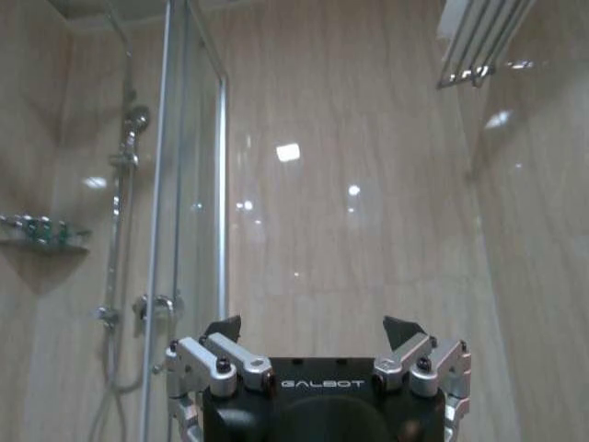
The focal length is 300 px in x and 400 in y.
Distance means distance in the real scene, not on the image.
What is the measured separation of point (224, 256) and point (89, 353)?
66.7 cm

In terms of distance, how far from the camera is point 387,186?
4.449 ft

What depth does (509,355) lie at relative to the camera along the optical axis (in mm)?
1115

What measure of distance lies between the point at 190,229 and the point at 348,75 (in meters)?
0.918

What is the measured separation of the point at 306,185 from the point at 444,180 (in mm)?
609

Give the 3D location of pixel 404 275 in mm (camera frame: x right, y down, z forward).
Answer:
(445, 167, 1269)

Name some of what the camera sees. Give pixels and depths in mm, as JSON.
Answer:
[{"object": "chrome shower mixer", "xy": [164, 302], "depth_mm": 901}]

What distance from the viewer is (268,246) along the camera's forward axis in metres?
1.348

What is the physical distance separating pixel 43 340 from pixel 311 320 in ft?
3.932

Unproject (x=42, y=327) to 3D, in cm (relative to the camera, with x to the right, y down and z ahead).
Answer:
(-115.7, 35.5, 134.3)

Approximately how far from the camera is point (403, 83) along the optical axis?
1.425 meters

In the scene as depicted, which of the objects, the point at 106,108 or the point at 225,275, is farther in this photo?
the point at 106,108

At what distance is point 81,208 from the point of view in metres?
1.447

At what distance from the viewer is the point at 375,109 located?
1.416 metres

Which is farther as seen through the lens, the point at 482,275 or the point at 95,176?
the point at 95,176

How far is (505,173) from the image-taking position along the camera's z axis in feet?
3.558

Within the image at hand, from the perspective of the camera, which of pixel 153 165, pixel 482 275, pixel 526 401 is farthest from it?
pixel 153 165

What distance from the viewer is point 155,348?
860 millimetres
